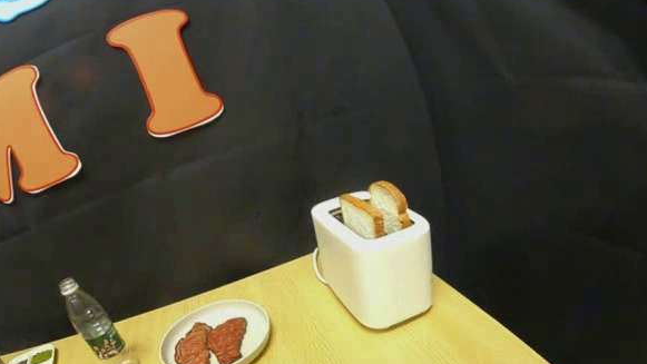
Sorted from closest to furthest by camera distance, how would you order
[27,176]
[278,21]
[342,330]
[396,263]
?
[396,263] → [342,330] → [27,176] → [278,21]

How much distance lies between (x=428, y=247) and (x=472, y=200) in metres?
0.421

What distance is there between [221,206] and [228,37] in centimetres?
44.3

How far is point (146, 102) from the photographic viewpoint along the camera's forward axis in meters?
0.676

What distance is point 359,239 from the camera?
45.8cm

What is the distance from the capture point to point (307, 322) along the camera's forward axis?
544 mm

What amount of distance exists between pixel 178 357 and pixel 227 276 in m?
0.339

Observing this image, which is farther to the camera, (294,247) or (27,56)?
(294,247)

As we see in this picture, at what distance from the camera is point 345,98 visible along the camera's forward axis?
0.837 metres

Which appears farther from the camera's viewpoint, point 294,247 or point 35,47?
point 294,247

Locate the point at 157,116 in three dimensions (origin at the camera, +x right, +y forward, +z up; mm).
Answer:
(-338, 689, 171)

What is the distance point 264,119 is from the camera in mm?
783

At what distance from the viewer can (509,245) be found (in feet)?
2.426

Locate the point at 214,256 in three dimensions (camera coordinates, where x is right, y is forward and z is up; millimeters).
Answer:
(-255, 791, -199)

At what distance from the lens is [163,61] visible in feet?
2.212

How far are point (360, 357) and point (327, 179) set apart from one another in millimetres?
512

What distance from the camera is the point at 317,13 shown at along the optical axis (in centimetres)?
78.2

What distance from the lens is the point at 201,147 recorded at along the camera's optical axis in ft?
2.420

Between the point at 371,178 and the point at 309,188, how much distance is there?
0.168 meters

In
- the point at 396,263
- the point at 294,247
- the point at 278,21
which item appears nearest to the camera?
the point at 396,263

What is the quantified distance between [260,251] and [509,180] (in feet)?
2.037

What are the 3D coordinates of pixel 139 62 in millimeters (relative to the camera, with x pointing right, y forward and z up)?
(-360, 653, 310)
